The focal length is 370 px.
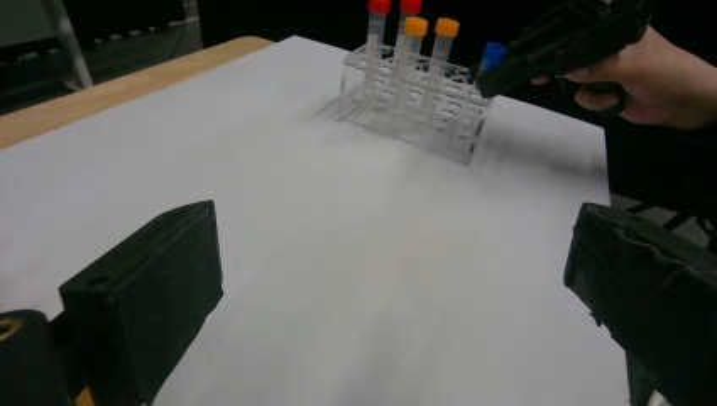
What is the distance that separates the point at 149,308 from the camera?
0.210 feet

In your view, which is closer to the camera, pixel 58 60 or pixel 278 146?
pixel 278 146

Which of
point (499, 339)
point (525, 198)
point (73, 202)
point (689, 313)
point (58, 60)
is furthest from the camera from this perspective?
point (58, 60)

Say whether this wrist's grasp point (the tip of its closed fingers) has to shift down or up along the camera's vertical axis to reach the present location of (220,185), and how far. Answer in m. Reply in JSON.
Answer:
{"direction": "up", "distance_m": 0.022}

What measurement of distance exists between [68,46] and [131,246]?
1817 millimetres

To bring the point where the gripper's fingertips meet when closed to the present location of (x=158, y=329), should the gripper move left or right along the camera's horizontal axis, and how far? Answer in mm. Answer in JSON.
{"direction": "left", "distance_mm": 47}

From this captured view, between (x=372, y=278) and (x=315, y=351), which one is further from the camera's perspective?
(x=372, y=278)

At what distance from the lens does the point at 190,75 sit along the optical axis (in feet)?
1.67

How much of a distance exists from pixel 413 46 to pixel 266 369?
301 mm

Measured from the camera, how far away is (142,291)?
62 mm

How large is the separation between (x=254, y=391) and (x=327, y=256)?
10.2cm

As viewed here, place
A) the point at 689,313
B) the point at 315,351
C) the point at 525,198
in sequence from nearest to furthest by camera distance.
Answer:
the point at 689,313, the point at 315,351, the point at 525,198

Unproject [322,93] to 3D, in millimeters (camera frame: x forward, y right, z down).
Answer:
(472, -45, -140)

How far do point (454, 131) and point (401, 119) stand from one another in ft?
0.19

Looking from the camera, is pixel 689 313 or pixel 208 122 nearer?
pixel 689 313

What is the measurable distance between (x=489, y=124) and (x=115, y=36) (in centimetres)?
231.6

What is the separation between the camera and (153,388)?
0.213 ft

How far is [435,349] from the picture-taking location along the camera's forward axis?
220 mm

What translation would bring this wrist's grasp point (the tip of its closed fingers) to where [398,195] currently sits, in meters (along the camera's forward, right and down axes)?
(0.218, 0.026, -0.013)

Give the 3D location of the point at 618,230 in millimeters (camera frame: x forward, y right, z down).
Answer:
(74, 53, 6)

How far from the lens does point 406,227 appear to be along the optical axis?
29.9 centimetres

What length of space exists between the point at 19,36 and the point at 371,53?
1619 mm

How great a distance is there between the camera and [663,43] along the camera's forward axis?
30.8 centimetres

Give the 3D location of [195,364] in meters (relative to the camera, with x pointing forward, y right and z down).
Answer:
(0.196, -0.087, 0.087)

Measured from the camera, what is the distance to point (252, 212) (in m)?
0.29

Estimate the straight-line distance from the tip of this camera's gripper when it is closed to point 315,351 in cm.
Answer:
13.0

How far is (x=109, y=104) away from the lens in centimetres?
42.6
